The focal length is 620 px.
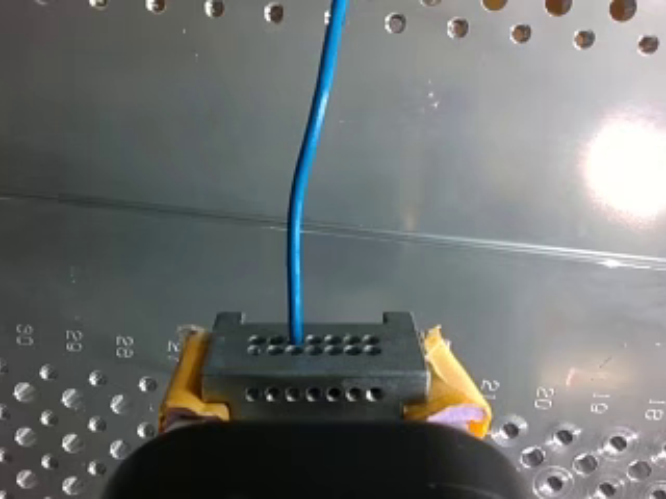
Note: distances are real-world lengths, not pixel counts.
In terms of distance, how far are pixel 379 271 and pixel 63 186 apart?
0.392ft

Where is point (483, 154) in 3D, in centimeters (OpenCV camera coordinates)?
(5.1, -3.2, 21.6)

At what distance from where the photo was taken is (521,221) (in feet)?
0.725

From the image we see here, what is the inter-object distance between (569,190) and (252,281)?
0.115 m

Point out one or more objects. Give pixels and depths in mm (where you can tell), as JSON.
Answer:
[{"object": "blue cable", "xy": [300, 208]}, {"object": "clip", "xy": [317, 364], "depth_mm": 115}]

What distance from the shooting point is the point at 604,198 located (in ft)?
0.714

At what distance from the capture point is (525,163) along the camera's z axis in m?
0.216

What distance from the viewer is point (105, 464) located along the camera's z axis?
0.250m

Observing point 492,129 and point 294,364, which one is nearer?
point 294,364

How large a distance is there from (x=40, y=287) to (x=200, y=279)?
63mm

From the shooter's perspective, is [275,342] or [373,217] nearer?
[275,342]

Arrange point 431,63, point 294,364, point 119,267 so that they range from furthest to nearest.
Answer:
point 119,267 > point 431,63 > point 294,364

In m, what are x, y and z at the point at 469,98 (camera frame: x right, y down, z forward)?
(0.045, -0.050, 0.213)

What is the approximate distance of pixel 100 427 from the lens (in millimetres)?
248

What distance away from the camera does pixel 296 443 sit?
0.074 metres

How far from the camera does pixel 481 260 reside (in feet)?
0.737

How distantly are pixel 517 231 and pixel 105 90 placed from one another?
152 millimetres

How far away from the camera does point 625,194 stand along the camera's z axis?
0.217 meters
